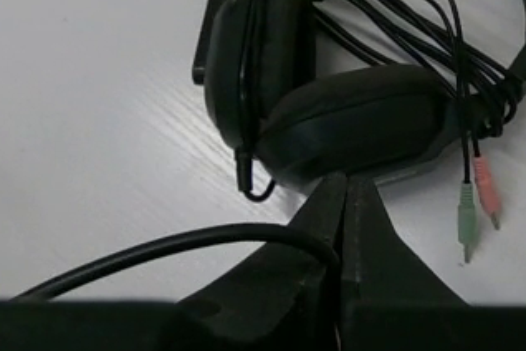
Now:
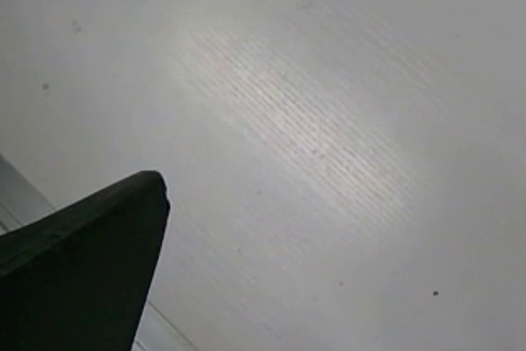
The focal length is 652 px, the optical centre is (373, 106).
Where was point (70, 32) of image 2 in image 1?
out of view
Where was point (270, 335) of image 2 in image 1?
out of view
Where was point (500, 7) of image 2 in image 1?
hidden
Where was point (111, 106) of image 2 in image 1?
out of view
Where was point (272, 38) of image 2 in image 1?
out of view
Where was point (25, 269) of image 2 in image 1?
on the gripper
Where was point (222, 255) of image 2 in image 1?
out of view
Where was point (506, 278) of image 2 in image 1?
out of view
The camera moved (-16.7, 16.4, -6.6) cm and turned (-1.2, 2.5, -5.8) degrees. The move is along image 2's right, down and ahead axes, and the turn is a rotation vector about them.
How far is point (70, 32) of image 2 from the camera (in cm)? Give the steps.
In image 1: out of view, so can't triangulate
Estimated depth ≈ 39.4 cm
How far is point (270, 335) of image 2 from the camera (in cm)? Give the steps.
In image 1: out of view, so can't triangulate
Estimated depth ≈ 34.1 cm
